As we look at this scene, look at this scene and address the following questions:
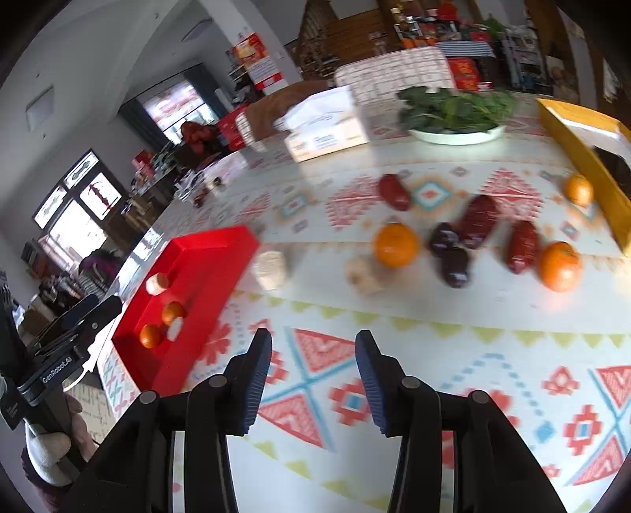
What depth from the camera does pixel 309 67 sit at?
2438 mm

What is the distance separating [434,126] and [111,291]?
976 millimetres

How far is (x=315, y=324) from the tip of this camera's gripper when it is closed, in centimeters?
6.5

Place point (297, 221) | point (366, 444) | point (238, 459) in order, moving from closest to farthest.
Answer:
1. point (366, 444)
2. point (238, 459)
3. point (297, 221)

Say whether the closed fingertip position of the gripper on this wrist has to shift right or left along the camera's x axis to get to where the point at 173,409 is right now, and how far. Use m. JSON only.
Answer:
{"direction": "left", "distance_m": 0.048}

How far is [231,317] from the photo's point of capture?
247mm

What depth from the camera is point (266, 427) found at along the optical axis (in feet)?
0.50

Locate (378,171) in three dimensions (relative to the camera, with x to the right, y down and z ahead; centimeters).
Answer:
(8.8, -13.4, 29.2)

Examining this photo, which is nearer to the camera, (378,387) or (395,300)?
(378,387)

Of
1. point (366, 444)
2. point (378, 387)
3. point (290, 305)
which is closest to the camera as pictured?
point (378, 387)

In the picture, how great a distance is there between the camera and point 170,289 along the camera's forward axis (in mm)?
359

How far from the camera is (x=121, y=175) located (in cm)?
369.8

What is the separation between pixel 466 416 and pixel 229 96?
7763 millimetres

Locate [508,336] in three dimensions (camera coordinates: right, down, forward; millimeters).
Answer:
(128, 41, 114)

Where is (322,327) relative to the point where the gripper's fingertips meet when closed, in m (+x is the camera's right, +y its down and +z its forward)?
(0.007, 0.007, 0.060)

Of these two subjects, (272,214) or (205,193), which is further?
(205,193)

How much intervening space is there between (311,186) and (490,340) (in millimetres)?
307

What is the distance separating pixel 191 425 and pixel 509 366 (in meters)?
0.17

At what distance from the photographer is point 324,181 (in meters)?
0.34

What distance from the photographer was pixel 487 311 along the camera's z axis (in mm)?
132

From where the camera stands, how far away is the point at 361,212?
25.6 cm

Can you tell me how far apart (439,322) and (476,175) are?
0.18m

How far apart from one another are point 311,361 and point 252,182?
42.0 centimetres

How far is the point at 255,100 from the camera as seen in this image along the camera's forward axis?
2.31m

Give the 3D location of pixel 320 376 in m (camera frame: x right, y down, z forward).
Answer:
(0.006, 0.075, 0.164)

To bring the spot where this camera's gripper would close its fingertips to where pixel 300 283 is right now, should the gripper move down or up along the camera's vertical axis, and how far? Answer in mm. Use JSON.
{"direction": "up", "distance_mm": 26}

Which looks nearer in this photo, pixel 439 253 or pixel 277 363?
pixel 439 253
